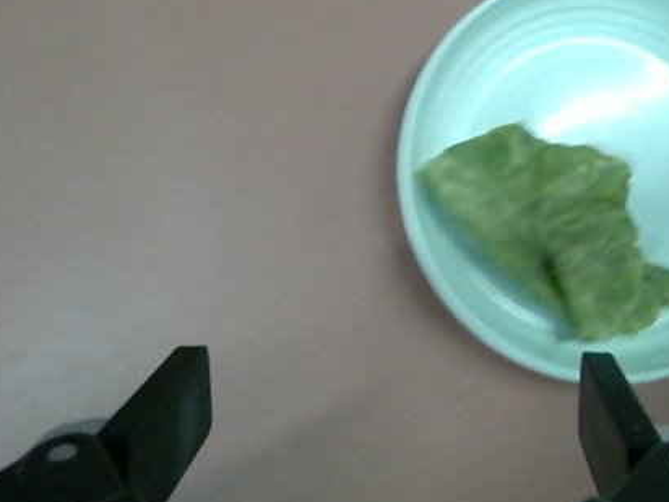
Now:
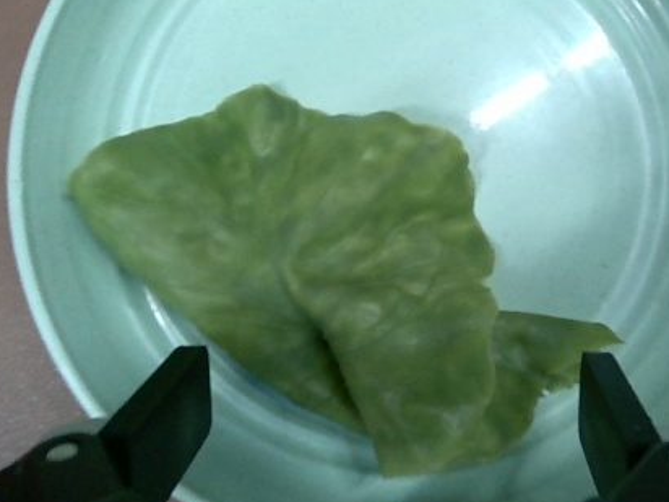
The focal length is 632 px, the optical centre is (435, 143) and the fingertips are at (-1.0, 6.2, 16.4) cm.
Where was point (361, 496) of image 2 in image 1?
[558, 350]
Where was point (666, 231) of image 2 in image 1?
out of view
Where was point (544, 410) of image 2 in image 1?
[662, 315]
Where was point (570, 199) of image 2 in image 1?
out of view
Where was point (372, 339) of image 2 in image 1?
[581, 266]
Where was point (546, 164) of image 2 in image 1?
[668, 183]
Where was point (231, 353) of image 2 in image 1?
[500, 267]
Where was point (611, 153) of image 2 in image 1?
out of view
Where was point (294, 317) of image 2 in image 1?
[535, 251]
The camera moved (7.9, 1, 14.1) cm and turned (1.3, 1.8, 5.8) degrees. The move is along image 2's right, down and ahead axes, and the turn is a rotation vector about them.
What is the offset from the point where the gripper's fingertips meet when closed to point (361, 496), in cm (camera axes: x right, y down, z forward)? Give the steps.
Match in image 1: (558, 350)
Lens distortion: small
Without the rotation = (558, 350) rotated by (-1.3, -1.8, -5.8) degrees = (559, 352)
Parallax in x = 559 - 361 = 198 px
Pixels from centre = 559 - 435 = 124 px
Depth = (focal length · move right - pixels from centre · move ahead) / parallax = (632 · 7.9 - 124 · 14.1) / 198 = (4992.8 - 1748.4) / 198 = 3244.4 / 198 = 16.4 cm
Right of the camera = (x - centre x) · depth / focal length = (361 - 435) · 16.4 / 632 = -1.9 cm
Down from the camera = (y - centre y) · depth / focal length = (496 - 143) · 16.4 / 632 = 9.2 cm
From the fingertips = (right, down, depth) - fingertips = (-1.9, 9.2, 16.4) - (-1.0, 6.2, 16.4) = (-0.9, 3.0, 0.0) cm
Would the fingertips close on that exact spot? no
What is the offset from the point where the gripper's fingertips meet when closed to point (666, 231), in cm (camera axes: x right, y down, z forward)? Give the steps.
Match in image 1: out of view, so can't triangulate
Depth ≈ 18.0 cm
Right of the camera = (x - centre x) · depth / focal length = (666 - 435) · 18.0 / 632 = 6.6 cm
Down from the camera = (y - centre y) · depth / focal length = (231 - 143) · 18.0 / 632 = 2.5 cm
From the fingertips = (right, down, depth) - fingertips = (6.6, 2.5, 18.0) - (-1.0, 6.2, 16.4) = (7.6, -3.7, 1.6) cm
Would the fingertips close on that exact spot? no
